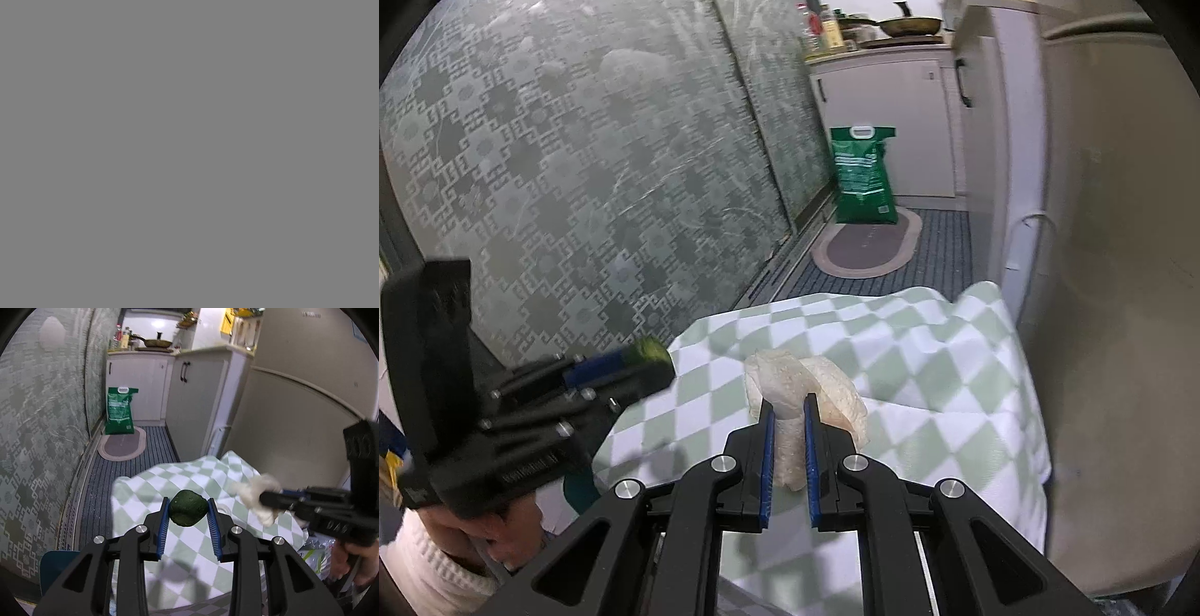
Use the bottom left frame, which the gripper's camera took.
Question: The spot at (157, 345) closer than the green-and-white diamond-check cloth at pixel (190, 545)? (yes/no)
Answer: No

Question: What distance is there between the green-and-white diamond-check cloth at pixel (190, 545) and the spot at (155, 395) (centimeters)? Number only.
Answer: 128.5

Question: Next, the distance between the spot at (186, 430) and the spot at (157, 345). Use centimeters. Number only.
Answer: 104.8

Question: Estimate the distance from the camera to the spot at (155, 395). Use centimeters. Number only.
Answer: 118.4

Question: Not the pixel distance, the real one: how far is the spot at (207, 446) from the spot at (289, 392) (centimeters)? Number only.
Answer: 38.6

Question: What's the length of the vector from the spot at (259, 518) to the spot at (137, 445) (centimeters)? Number only.
Answer: 106.5

Question: whats closer to the camera the spot at (207, 446) or the spot at (259, 518)
Answer: spot at (259, 518)

Question: I want to know how far the spot at (186, 430) is from the camera. Use centimeters. Number only.
Answer: 78.3

